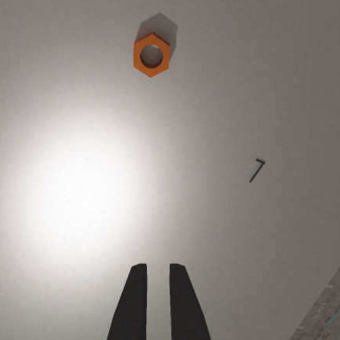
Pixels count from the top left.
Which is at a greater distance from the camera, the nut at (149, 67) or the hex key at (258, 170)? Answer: The hex key is more distant.
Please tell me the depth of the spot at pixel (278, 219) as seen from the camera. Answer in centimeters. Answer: 50.8 cm.
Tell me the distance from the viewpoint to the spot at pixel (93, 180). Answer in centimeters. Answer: About 46.5 cm from the camera.
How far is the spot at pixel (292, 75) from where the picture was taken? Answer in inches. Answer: It's about 15.9 in away.
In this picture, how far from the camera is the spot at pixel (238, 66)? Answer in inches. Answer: It's roughly 15.6 in from the lens.
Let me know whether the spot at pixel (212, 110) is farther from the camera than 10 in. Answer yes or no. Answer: Yes.
